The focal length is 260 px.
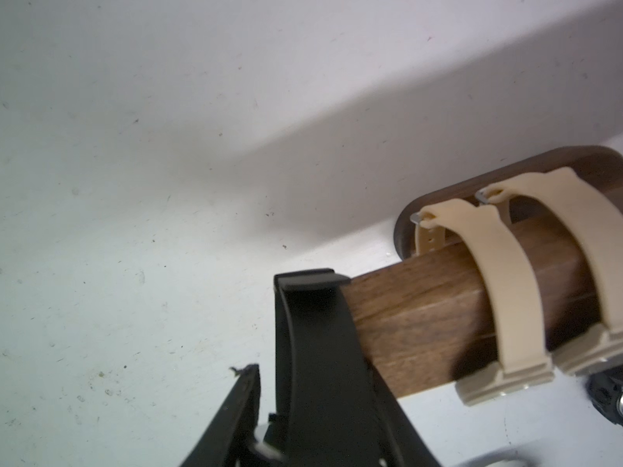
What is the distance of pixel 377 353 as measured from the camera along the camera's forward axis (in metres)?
0.091

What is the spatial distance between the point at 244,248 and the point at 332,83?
105 millimetres

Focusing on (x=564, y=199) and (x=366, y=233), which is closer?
(x=564, y=199)

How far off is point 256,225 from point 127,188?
79 millimetres

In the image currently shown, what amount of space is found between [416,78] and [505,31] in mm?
52

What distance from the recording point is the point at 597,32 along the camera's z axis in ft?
0.459

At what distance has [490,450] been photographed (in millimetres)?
213

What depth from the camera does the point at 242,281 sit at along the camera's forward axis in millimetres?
173

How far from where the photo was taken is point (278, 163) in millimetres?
155

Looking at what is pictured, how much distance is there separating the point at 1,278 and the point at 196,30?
0.633 feet

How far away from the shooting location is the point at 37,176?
155 millimetres

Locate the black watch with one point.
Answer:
(306, 344)

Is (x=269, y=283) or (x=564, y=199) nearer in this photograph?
(x=564, y=199)

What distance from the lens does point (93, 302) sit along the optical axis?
0.176 metres

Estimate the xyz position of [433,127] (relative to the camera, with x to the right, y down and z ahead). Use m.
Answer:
(0.071, -0.057, 0.150)

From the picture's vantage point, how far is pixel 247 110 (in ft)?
0.483

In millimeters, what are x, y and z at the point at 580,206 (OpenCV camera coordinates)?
(88, -8, 85)
